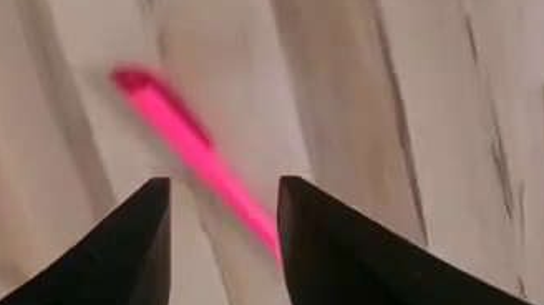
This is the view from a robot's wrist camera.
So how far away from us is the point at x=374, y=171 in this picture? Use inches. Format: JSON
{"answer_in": 9.9}
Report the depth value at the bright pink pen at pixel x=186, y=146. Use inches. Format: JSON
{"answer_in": 9.0}
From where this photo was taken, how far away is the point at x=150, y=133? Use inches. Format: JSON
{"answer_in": 9.2}
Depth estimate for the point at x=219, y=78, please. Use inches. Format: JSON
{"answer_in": 9.0}
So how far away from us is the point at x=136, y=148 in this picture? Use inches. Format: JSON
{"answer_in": 9.2}
